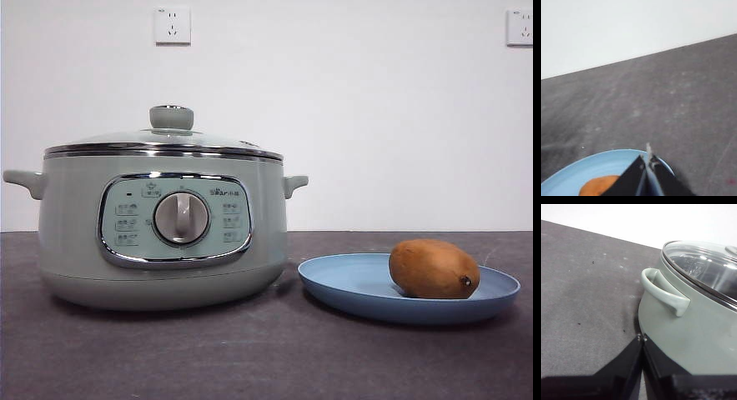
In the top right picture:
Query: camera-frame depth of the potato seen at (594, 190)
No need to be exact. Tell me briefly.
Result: The potato seen at (594, 190) sits about 28 cm away.
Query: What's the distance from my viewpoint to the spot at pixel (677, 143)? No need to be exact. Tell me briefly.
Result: About 40 cm from the camera.
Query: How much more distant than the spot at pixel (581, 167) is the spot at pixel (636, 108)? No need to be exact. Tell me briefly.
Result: Estimated 15 cm.
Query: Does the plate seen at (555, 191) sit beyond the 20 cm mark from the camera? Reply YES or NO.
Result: YES
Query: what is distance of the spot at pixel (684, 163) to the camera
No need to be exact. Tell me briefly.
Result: The spot at pixel (684, 163) sits about 35 cm away.
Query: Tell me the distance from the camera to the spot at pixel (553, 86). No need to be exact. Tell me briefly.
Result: The depth is 81 cm.
